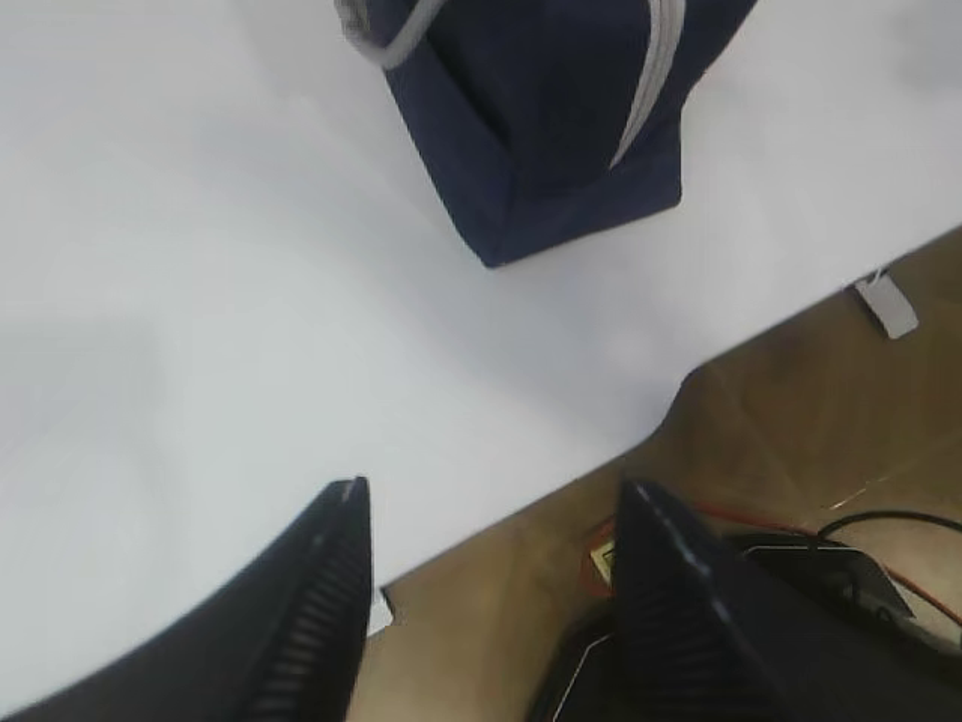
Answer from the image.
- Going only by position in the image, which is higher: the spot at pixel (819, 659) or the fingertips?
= the fingertips
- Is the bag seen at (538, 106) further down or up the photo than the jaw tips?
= up
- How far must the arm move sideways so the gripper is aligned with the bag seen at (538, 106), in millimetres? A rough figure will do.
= right by 21
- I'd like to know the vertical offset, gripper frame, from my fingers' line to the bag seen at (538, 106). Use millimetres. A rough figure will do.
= up by 54
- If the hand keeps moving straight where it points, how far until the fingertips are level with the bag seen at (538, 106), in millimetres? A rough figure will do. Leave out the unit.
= 235
